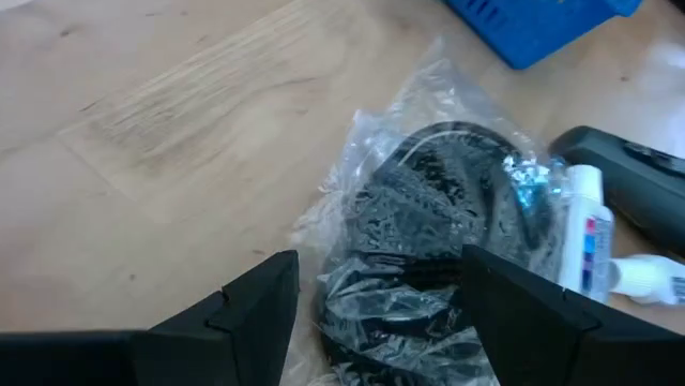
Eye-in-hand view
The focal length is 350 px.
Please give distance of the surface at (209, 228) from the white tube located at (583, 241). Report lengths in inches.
About 6.2 in apart.

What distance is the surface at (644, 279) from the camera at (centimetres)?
I'd estimate 16.2 cm.

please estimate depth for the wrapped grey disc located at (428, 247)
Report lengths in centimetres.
Around 12.9 cm.

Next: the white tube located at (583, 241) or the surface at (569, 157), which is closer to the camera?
Going with the white tube located at (583, 241).

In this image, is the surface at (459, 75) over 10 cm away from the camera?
yes

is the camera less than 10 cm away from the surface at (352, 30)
no

